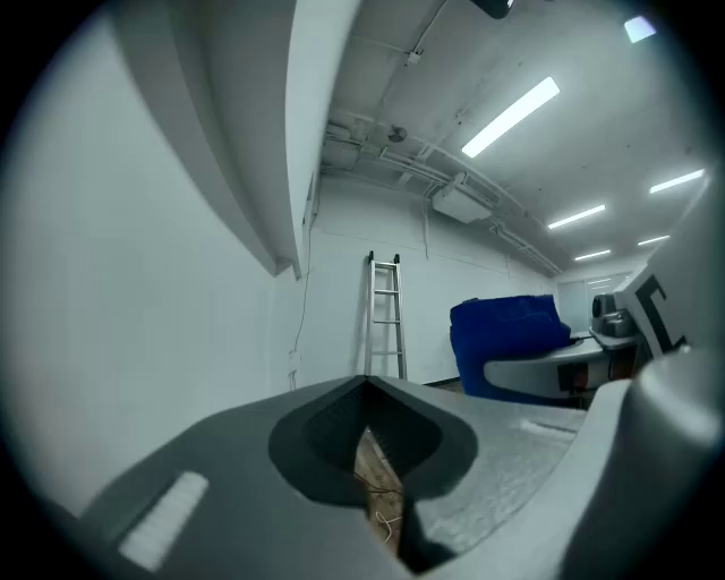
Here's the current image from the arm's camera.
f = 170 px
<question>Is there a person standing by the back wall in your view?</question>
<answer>No, nobody is there.</answer>
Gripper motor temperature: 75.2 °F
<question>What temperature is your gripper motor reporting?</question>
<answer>75.2 °F</answer>
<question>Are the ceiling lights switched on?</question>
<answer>Yes, the ceiling lights are glowing.</answer>
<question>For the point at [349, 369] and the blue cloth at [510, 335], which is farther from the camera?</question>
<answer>The point at [349, 369]</answer>
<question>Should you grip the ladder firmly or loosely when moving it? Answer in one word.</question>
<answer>Firmly</answer>
